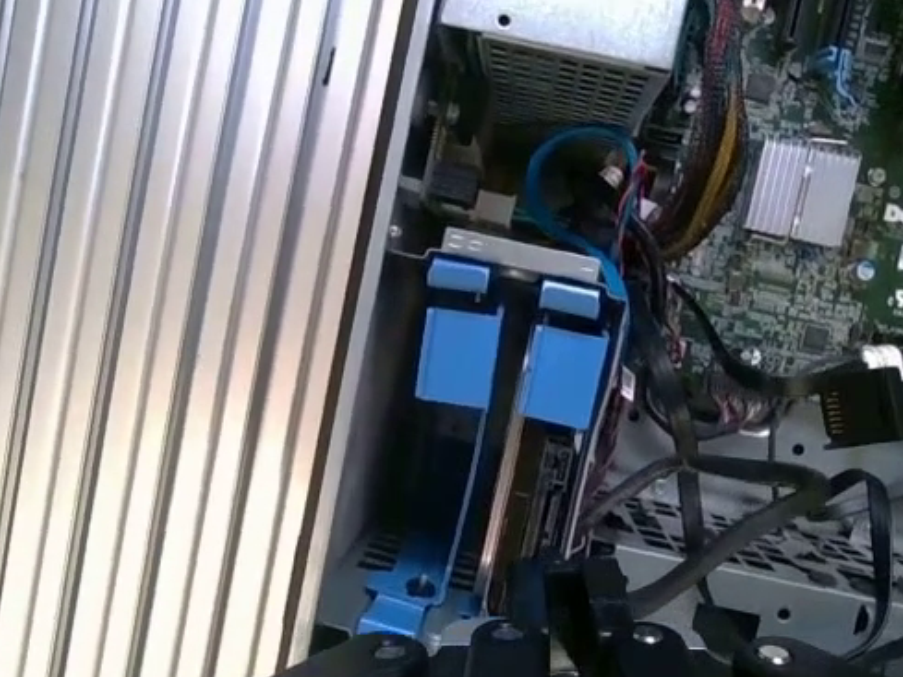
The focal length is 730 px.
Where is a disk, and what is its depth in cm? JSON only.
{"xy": [565, 364], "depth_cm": 20.3}
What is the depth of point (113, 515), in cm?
37.3
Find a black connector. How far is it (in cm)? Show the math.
Pixel: (852, 399)
Endpoints: (861, 372), (869, 445)
Size in pixels = √((869 − 861)² + (445 − 372)²) = 73 px
True size ≈ 1.4 cm
Depth = focal length × true size ÷ size in pixels = 730 × 1.4 ÷ 73 = 14.0 cm
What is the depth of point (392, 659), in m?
0.106
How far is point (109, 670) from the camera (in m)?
0.379
